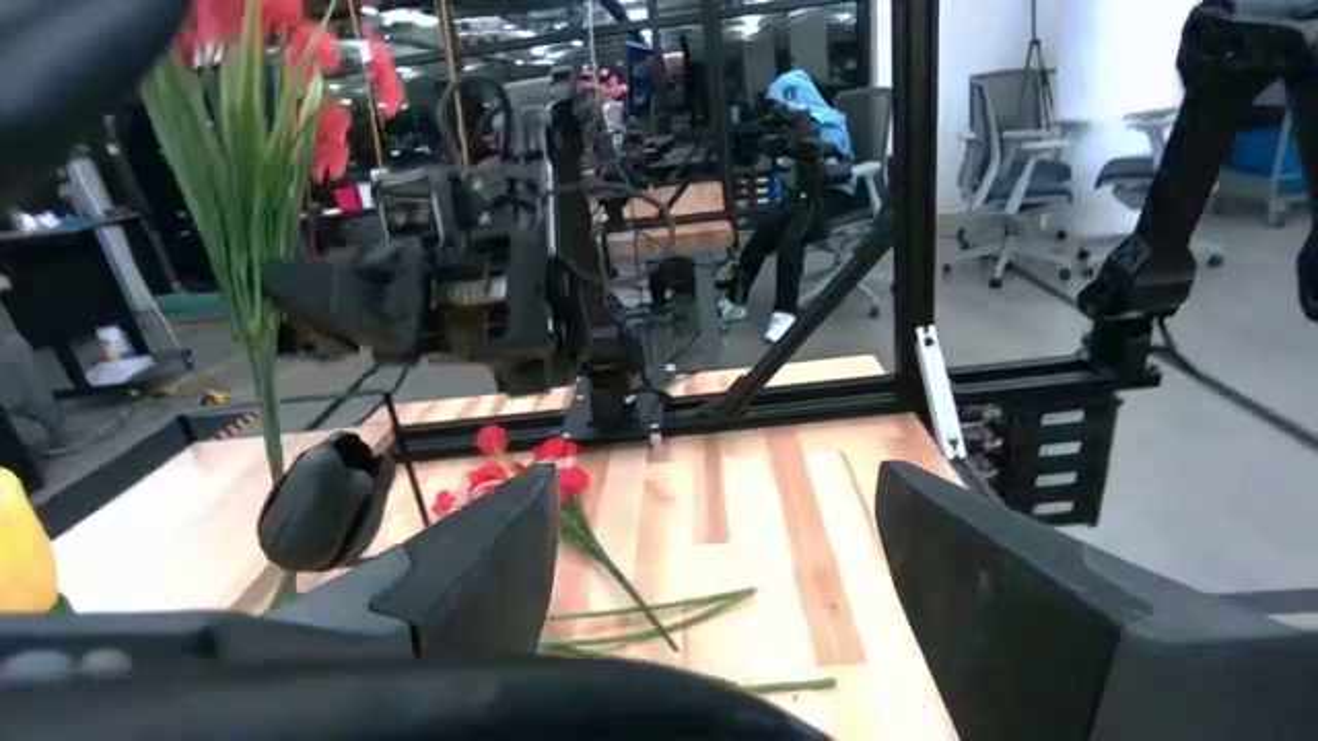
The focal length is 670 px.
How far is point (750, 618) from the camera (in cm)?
52.3
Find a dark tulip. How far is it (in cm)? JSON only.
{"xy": [318, 523], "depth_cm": 19.3}
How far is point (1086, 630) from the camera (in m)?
0.06
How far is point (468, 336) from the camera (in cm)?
35.3
